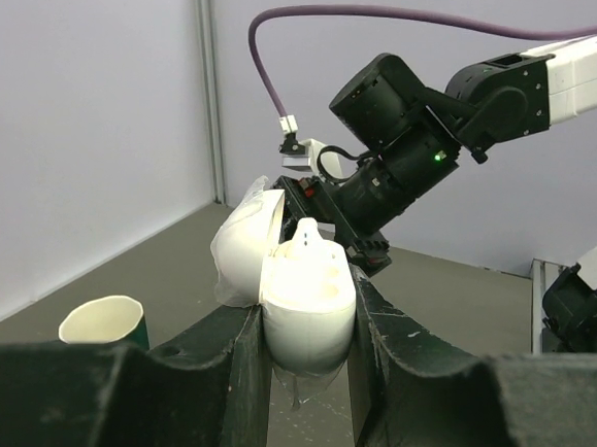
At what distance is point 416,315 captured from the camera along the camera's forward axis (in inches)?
24.14

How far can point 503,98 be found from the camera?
296 millimetres

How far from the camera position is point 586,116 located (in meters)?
0.624

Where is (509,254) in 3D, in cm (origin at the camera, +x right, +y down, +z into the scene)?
(40.9, 6.1, 76.6)

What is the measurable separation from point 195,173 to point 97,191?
26.1 cm

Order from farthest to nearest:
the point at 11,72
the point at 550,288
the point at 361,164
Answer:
the point at 11,72
the point at 550,288
the point at 361,164

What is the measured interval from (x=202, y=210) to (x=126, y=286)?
0.317 meters

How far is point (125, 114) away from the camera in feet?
2.468

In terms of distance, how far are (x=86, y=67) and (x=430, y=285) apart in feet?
2.236

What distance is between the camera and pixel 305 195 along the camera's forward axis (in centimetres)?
37.7

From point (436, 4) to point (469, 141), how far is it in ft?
1.544

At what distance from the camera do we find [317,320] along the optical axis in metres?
0.094

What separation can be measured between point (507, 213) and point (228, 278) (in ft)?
2.486

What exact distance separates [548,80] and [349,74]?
1.682ft

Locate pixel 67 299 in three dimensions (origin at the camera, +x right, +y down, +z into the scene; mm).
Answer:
(-371, 122, 649)

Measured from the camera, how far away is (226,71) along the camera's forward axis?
89.8 cm

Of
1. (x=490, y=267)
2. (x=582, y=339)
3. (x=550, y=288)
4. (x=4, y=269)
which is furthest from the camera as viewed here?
(x=490, y=267)

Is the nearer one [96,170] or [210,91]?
[96,170]

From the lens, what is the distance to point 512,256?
30.14 inches

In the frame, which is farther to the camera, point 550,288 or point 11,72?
point 11,72

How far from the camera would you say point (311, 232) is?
0.131 metres

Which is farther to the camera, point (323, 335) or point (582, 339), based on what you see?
point (582, 339)

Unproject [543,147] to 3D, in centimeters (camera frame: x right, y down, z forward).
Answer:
(41.6, -12.9, 66.8)
